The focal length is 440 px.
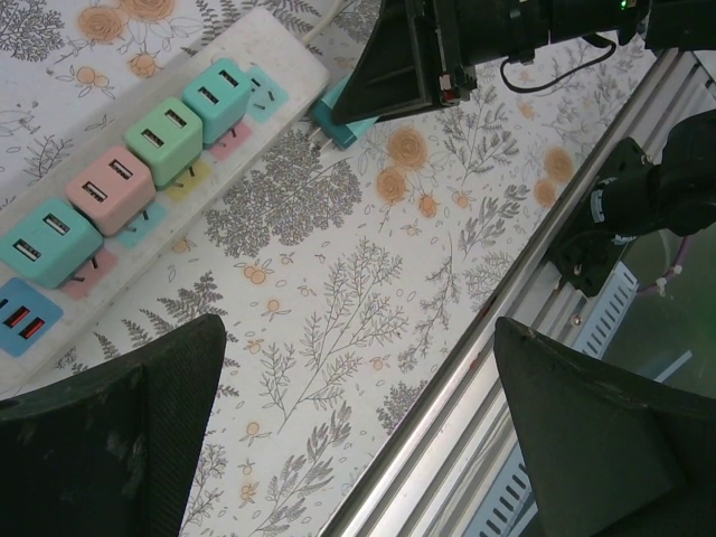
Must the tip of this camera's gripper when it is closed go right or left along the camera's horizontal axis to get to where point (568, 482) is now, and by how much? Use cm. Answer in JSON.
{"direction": "right", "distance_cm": 4.5}

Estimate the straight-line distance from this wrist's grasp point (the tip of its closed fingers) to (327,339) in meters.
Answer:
0.196

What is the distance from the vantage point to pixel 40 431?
6.6 cm

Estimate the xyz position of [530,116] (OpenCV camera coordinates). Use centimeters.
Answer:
(18.6, -16.1, 45.8)

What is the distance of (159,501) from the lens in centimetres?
10.2

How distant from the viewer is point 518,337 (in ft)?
0.406

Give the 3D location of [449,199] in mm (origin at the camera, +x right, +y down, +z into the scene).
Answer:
(88, -64, 403)

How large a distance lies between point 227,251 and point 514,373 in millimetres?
245

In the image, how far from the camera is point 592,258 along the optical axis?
443 millimetres

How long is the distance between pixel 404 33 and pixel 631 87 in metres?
0.392

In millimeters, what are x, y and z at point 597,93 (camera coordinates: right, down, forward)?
(284, -204, 504)

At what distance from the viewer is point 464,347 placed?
1.267ft

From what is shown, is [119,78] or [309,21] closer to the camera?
[119,78]

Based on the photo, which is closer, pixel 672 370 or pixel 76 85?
pixel 76 85

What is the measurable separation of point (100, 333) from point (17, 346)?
4.8 centimetres

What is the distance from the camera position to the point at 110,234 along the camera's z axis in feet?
0.840

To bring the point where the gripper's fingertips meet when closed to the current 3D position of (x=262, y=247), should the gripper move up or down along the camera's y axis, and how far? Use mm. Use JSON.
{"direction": "up", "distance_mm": 35}

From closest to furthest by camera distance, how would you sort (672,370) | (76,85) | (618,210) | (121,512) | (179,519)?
(121,512) → (179,519) → (76,85) → (618,210) → (672,370)

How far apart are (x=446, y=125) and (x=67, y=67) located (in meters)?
0.310

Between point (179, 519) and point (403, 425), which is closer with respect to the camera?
point (179, 519)

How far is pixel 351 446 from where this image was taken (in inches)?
13.18

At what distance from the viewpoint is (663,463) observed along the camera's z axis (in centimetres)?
6.4

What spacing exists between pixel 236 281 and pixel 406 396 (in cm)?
16.4

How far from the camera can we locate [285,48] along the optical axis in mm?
332

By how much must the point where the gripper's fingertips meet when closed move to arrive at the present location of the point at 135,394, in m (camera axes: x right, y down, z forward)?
(-0.047, 0.008, -0.057)

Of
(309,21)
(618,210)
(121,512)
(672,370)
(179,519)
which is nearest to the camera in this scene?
(121,512)
